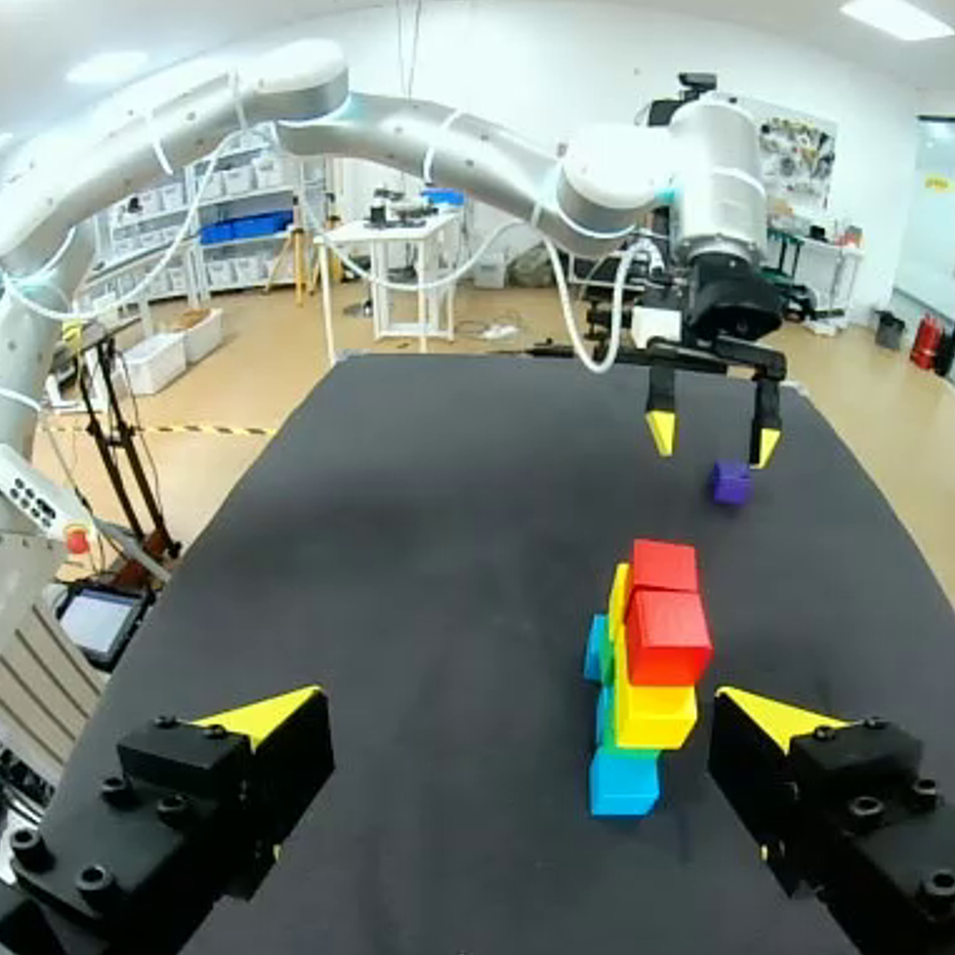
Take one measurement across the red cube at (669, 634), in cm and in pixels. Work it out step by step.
Real size ≈ 3.9 cm
Edges: (669, 592), (669, 685)
Size in the image = 685 − 592 = 93 px
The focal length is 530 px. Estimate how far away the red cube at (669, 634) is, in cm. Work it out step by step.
Distance = focal length × real size / size in the image = 530 × 3.9 / 93 = 22.2 cm
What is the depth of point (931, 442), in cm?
236.9
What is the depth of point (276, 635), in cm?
32.6
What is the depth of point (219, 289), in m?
3.843
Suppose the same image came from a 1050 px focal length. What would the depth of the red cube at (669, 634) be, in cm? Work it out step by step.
Distance = focal length × real size / size in the image = 1050 × 3.9 / 93 = 44.0 cm
